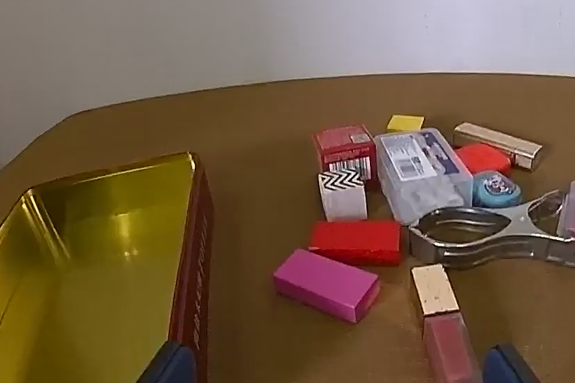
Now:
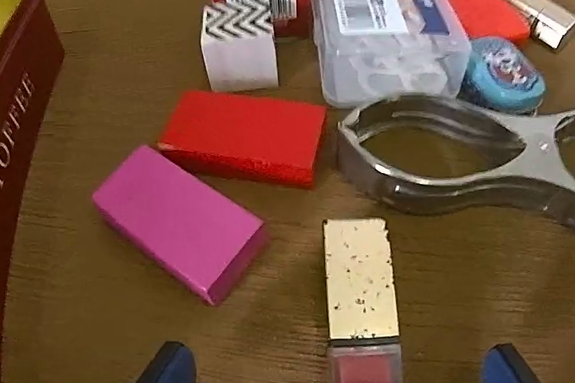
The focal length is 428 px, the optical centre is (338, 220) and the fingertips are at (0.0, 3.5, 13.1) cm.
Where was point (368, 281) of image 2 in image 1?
[439, 289]
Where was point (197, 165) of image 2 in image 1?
[332, 255]
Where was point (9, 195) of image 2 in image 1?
[204, 279]
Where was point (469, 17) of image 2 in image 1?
[471, 162]
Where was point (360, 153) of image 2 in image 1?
[422, 238]
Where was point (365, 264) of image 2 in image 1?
[436, 282]
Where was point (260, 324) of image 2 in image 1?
[383, 329]
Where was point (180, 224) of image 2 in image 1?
[329, 280]
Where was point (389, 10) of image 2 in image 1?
[424, 165]
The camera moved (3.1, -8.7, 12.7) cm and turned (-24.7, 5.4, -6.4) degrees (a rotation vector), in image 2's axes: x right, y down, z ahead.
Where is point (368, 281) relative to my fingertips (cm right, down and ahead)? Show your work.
Match in image 1: (439, 289)
Lens distortion: small
Without the rotation = (439, 289) rotated by (24.7, -5.4, 6.4) degrees = (400, 110)
Disparity in y = 110 - 281 = -171 px
Pixels from centre = 110 - 220 = -110 px
Depth = (focal length * move down - pixels from centre * move ahead) / disparity = (428 * (-8.7) - (-110) * 12.7) / (-171) = (-3723.6 - (-1397)) / (-171) = -2326.6 / (-171) = 13.6 cm
Right of the camera = (x - centre x) * depth / focal length = (368 - 338) * 13.6 / 428 = 1.0 cm
Down from the camera = (y - centre y) * depth / focal length = (281 - 220) * 13.6 / 428 = 1.9 cm
From the fingertips = (right, down, depth) - fingertips = (1.0, 1.9, 13.6) - (0.0, 3.5, 13.1) = (1.0, -1.6, 0.5) cm
Would the fingertips close on that exact spot? maybe
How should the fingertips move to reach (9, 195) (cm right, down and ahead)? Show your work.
Match in image 1: (204, 279)
Lens distortion: too large to triangulate
Depth ~ 16.0 cm
Right of the camera ~ -15.8 cm
Down from the camera ~ -1.2 cm
From the fingertips = (right, down, depth) - fingertips = (-15.8, -1.2, 16.0) - (0.0, 3.5, 13.1) = (-15.8, -4.7, 2.9) cm
Would the fingertips close on that exact spot? no
